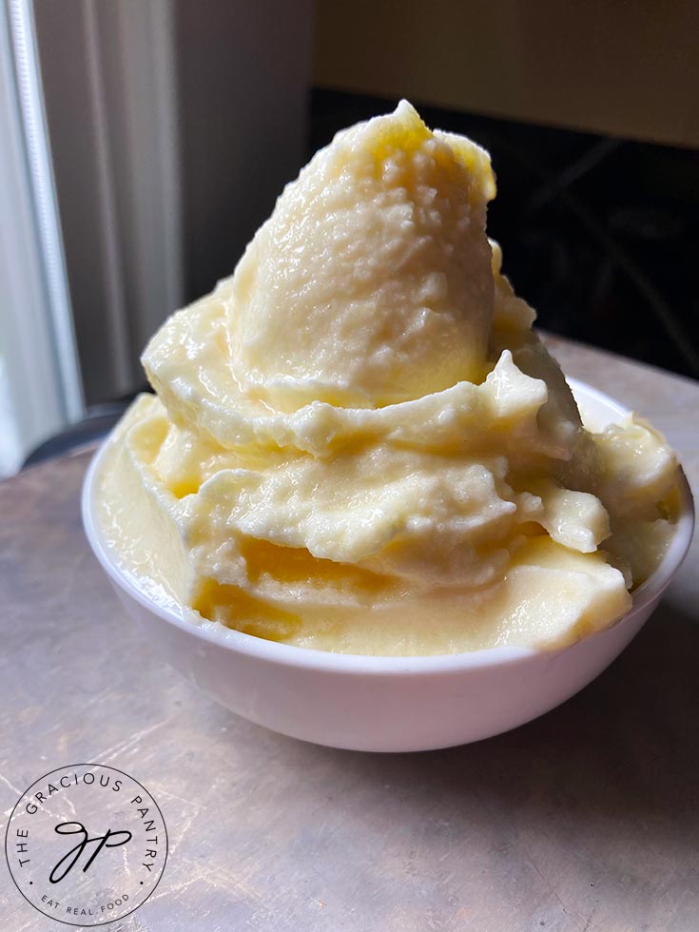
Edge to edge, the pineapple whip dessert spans 10.5 cm.
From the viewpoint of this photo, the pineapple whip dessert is 25.5 cm away.
